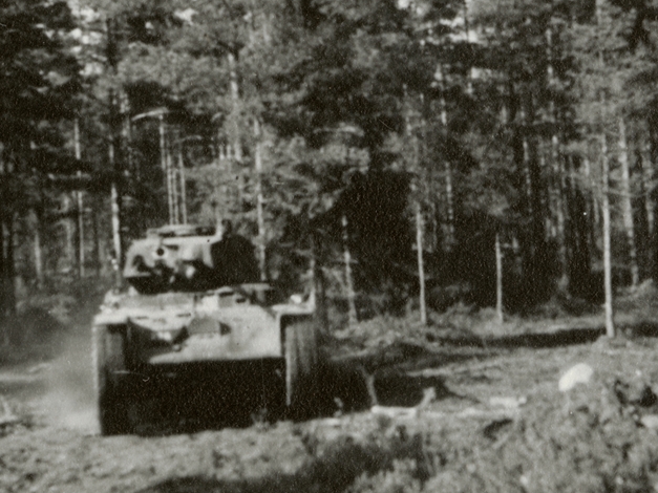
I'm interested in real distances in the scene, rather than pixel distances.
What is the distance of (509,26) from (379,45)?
8690mm

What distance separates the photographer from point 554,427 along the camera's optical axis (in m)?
6.50

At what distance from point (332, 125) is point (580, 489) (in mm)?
13201

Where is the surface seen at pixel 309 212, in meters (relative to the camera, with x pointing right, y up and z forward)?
(-0.40, 0.69, 17.66)

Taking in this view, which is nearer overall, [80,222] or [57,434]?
[57,434]

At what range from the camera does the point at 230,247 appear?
12576 mm

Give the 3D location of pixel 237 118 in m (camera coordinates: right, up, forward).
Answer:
(-1.81, 2.55, 17.40)

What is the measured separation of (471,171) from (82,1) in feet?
34.3

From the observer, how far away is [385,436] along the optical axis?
27.3 feet

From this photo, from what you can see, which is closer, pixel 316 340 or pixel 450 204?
pixel 316 340

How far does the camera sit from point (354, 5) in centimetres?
1719

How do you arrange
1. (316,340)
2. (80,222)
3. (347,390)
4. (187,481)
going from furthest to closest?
(80,222)
(347,390)
(316,340)
(187,481)

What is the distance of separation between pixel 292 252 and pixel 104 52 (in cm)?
1046

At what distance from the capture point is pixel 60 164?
909 inches

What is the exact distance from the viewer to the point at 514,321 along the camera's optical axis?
2238cm

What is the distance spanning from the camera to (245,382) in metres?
11.3

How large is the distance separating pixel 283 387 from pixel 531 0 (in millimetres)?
15898

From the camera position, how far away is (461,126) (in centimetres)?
2318

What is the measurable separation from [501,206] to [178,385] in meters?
13.2

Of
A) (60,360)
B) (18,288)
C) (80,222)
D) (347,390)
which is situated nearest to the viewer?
(347,390)

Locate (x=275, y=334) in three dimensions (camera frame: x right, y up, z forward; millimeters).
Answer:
(-623, -1010, 10414)

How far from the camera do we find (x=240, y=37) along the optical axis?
1763 centimetres

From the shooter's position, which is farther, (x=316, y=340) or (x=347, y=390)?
(x=347, y=390)
